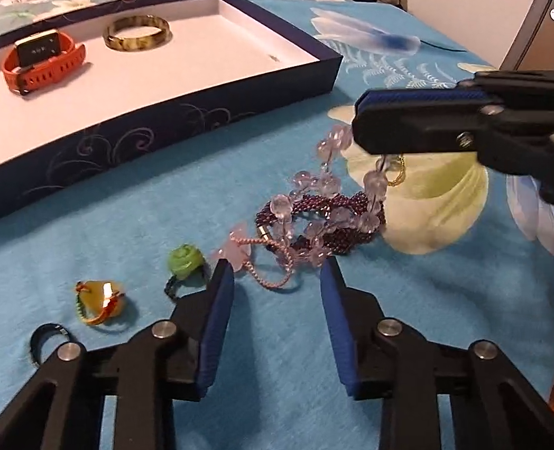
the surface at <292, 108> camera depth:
21.1 centimetres.
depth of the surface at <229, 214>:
15.4 centimetres.
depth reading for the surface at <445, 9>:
119.0 centimetres.
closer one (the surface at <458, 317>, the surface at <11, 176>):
The surface at <11, 176>.
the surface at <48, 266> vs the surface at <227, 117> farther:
The surface at <227, 117>.
